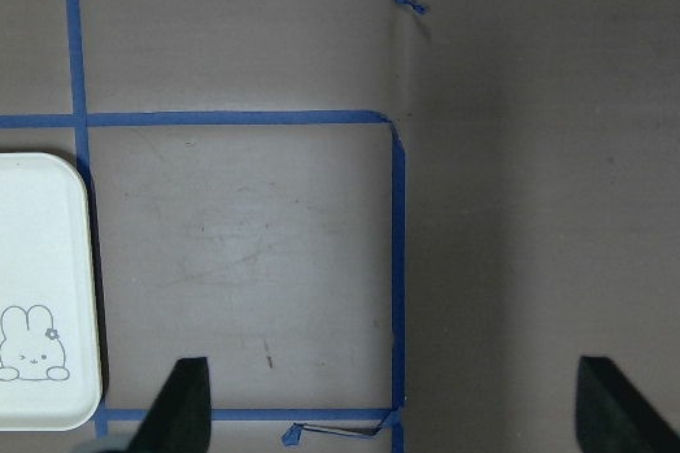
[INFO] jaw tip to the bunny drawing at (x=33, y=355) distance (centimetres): 42.8
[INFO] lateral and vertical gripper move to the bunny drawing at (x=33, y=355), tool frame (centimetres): left 26.9 and down 13.9
